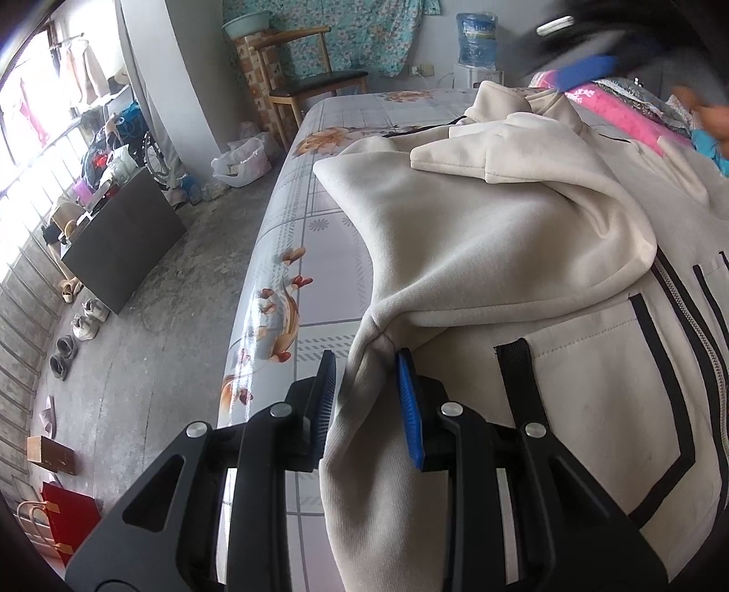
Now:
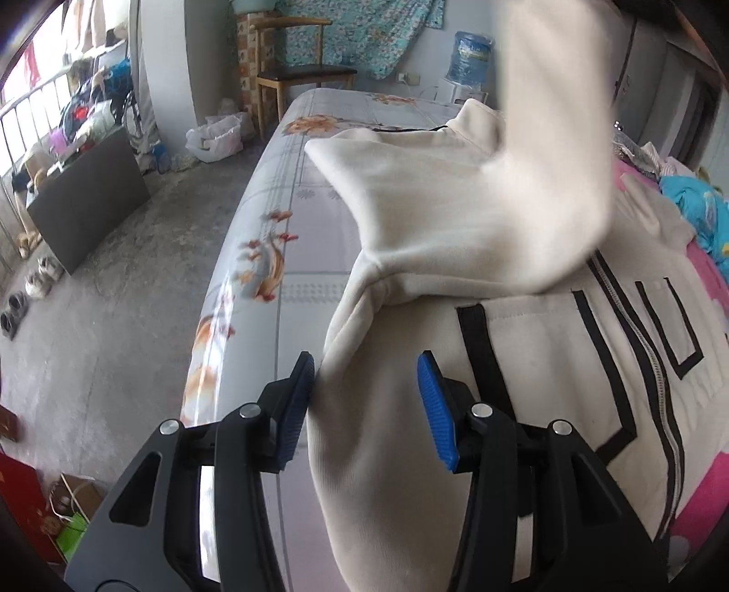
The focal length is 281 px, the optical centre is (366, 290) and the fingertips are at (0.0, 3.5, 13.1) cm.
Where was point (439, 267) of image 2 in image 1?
[464, 293]
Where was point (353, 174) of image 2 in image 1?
[362, 195]
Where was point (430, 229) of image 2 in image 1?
[451, 248]
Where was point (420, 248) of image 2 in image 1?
[440, 274]
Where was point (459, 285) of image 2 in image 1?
[490, 311]
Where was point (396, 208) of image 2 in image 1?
[411, 228]
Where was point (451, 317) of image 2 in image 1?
[488, 357]
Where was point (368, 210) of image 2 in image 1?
[379, 237]
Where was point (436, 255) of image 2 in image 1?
[459, 279]
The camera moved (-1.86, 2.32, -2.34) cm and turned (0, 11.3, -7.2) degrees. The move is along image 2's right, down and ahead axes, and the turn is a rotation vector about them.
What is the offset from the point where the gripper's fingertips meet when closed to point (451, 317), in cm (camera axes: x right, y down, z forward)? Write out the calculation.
In image 1: (488, 357)
Lens distortion: too large to triangulate
Depth ≈ 15.2 cm
Right of the camera = (x - centre x) · depth / focal length = (451 - 366) · 15.2 / 281 = 4.6 cm
Down from the camera = (y - centre y) · depth / focal length = (317 - 290) · 15.2 / 281 = 1.5 cm
From the fingertips = (right, down, depth) - fingertips = (4.6, 1.5, 15.2) - (0.0, 3.5, 13.1) = (4.6, -2.0, 2.1) cm
Between the fingers? no
